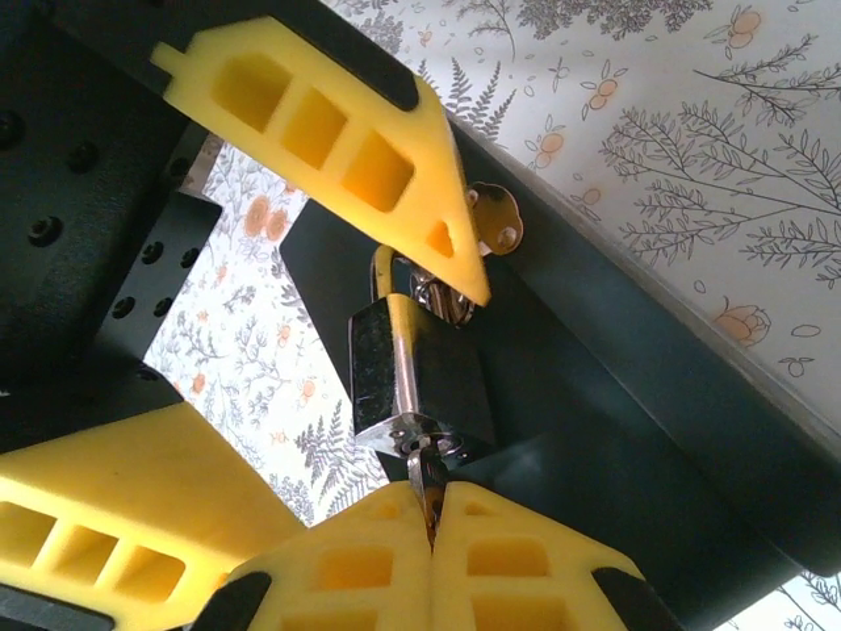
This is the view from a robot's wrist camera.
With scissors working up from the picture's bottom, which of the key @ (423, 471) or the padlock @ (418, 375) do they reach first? the key
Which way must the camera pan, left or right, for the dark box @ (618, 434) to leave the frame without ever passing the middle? left
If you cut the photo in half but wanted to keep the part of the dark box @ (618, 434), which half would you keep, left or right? right
